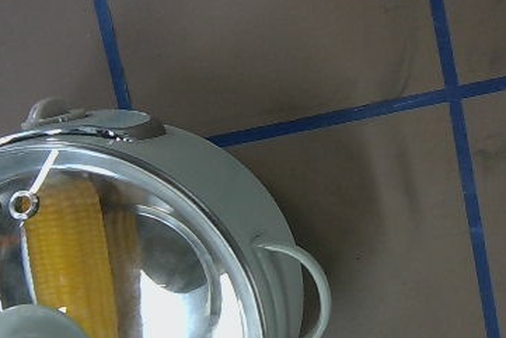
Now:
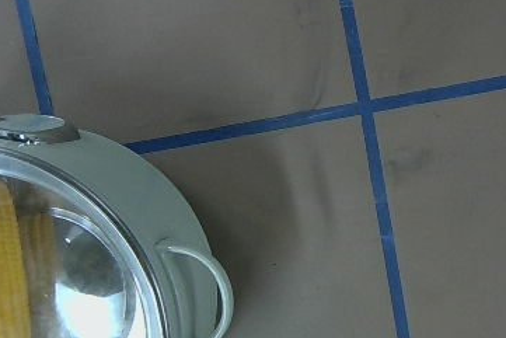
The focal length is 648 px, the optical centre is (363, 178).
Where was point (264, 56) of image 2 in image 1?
[346, 43]
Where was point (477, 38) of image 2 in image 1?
out of view
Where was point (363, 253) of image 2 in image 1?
[451, 246]
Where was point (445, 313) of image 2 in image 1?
out of view
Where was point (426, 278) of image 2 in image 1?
out of view
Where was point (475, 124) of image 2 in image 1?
out of view
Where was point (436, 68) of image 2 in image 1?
out of view
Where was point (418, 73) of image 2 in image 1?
out of view
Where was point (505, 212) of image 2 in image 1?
out of view
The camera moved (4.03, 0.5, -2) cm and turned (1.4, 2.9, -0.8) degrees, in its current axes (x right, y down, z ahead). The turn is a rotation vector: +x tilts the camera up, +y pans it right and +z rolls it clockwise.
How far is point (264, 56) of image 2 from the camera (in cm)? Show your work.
Same point in image 1: (346, 43)
Lens distortion: small
Corrected for the turn = (346, 43) rotated by (-1.4, -2.9, 0.8) degrees = (315, 59)
Parallax in x = 315 - 264 = 51 px
Pixels from centre = 315 - 363 = -48 px
Depth = (focal length · move right - pixels from centre · move ahead) / parallax = (648 · 4.03 - (-48) · (-2)) / 51 = (2611.44 - 96) / 51 = 2515.44 / 51 = 49.3 cm
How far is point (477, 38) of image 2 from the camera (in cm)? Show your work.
Same point in image 1: out of view, so can't triangulate
Estimated depth ≈ 48.5 cm
